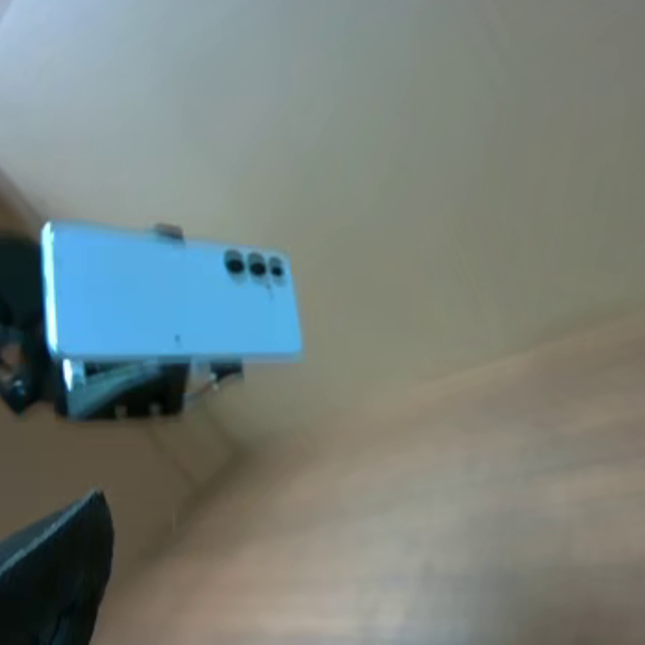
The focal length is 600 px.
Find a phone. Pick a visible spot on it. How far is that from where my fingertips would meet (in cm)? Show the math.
Where the fingertips would meet: pixel (402, 530), depth ~ 9.5 cm
Phone: pixel (156, 295), depth ~ 31.5 cm
Ahead = object depth - fingertip depth = 31.5 - 9.5 = 22.0 cm
Right of the fingertips ~ -13.0 cm
Down from the fingertips ~ -4.2 cm
Distance = sqrt(ahead**2 + right**2 + down**2) = sqrt(22.0**2 + (-13.0)**2 + (-4.2)**2) = 25.9 cm
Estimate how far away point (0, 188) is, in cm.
103.1
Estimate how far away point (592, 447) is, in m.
0.51
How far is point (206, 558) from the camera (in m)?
0.81
